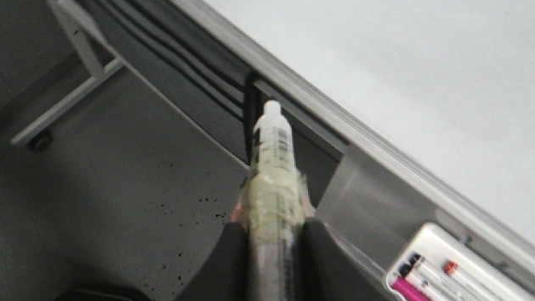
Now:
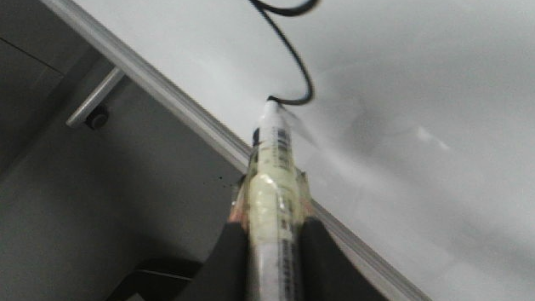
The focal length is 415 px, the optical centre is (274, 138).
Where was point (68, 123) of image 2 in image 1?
[12, 142]
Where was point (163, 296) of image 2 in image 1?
out of view
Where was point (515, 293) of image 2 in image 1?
[435, 115]
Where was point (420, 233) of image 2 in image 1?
[388, 95]
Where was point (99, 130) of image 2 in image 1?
[42, 153]
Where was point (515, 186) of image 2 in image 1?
[436, 47]
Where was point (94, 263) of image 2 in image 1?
[18, 286]
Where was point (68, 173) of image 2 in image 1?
[0, 194]
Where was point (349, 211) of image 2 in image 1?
[346, 95]
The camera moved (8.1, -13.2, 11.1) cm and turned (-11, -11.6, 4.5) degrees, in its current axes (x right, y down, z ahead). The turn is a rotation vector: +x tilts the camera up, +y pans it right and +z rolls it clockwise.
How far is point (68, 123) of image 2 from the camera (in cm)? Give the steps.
In image 1: (12, 142)
Lens distortion: small
Without the rotation = (12, 142) rotated by (11, 11.6, -4.5) degrees = (113, 81)
Parallax in x = 113 - 68 = 45 px
Pixels from centre = 113 - 274 = -161 px
Depth = (focal length · move right - pixels from centre · move ahead) / parallax = (415 · 8.1 - (-161) · 11.1) / 45 = (3361.5 - (-1787.1)) / 45 = 5148.6 / 45 = 114.4 cm
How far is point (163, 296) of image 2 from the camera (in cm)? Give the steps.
In image 1: out of view, so can't triangulate
Depth ≈ 90.7 cm
